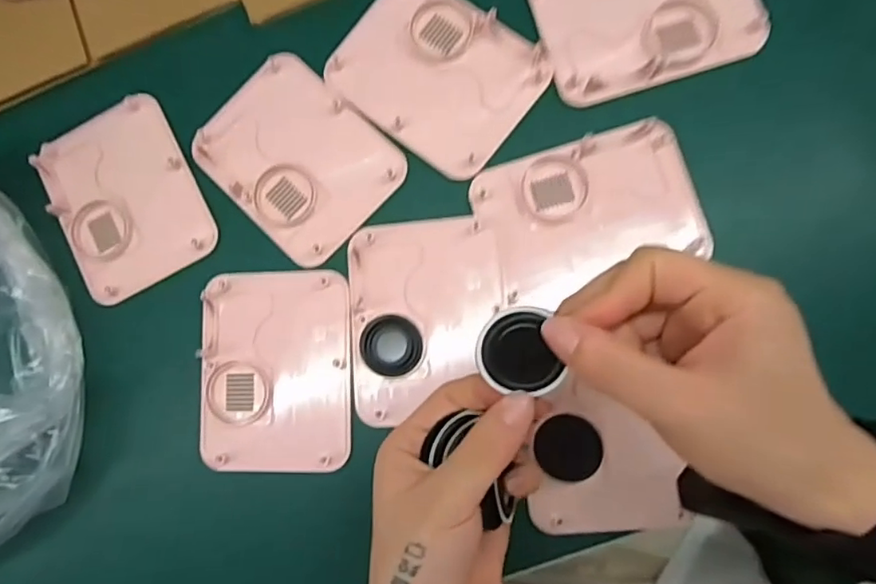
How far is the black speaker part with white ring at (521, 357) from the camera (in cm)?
23.5
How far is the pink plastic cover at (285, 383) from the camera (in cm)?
36.5
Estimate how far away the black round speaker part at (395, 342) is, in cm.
35.4
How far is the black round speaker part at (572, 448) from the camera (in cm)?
33.6
